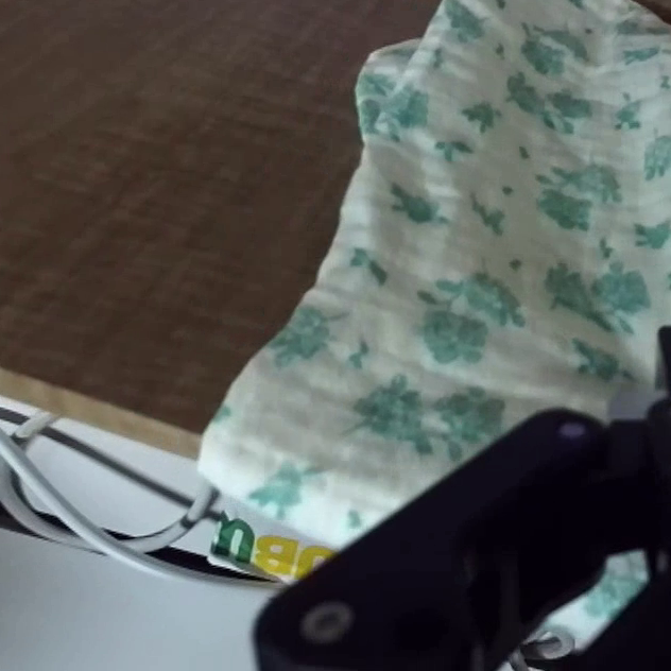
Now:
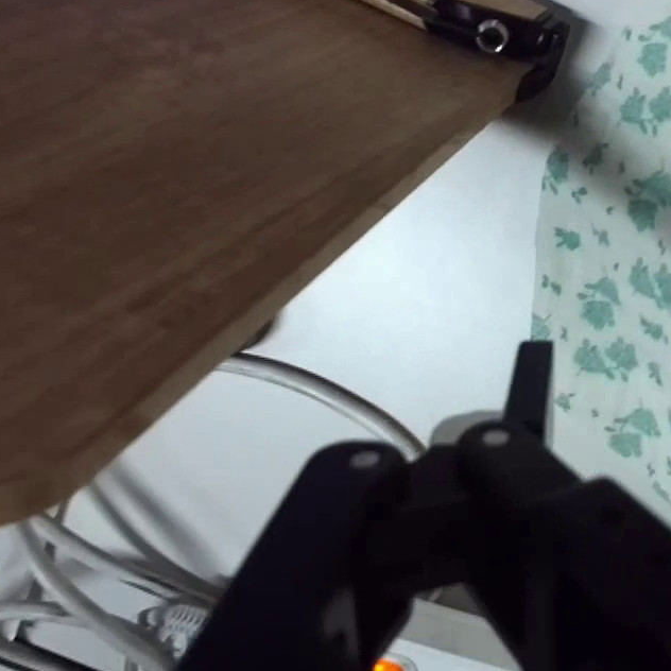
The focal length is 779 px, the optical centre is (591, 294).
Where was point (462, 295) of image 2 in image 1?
out of view
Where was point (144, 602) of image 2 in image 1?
hidden
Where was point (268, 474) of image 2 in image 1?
hidden
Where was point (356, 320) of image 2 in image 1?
out of view
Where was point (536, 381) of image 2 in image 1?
on the gripper
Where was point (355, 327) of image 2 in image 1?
out of view
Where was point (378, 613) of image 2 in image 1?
on the gripper
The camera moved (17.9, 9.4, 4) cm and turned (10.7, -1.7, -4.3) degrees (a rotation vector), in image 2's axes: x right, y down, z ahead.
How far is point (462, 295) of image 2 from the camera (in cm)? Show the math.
In image 1: out of view, so can't triangulate
Estimated depth ≈ 34.8 cm
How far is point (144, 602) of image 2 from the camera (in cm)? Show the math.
In image 1: hidden, so can't triangulate
Estimated depth ≈ 38.6 cm
